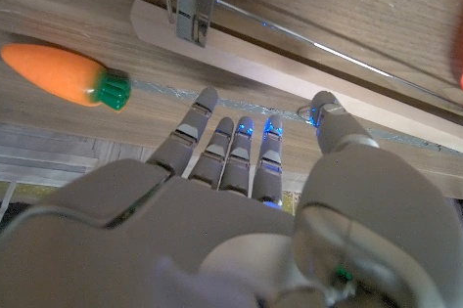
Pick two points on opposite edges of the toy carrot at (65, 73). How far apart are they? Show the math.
Physical span ≈ 3.8 cm
Edges: (57, 96), (73, 52)
Apparent span = √((73 - 57)² + (96 - 52)²) = 47 px
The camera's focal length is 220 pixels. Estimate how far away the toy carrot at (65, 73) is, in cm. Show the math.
Distance from the camera = focal length · physical span / apparent span = 220 · 3.8 / 47 = 17.8 cm
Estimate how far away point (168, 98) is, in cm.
25.6
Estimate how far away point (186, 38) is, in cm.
12.1
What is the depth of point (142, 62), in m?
0.199
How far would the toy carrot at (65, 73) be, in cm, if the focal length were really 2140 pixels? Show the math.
Distance from the camera = focal length · physical span / apparent span = 2140 · 3.8 / 47 = 173.0 cm
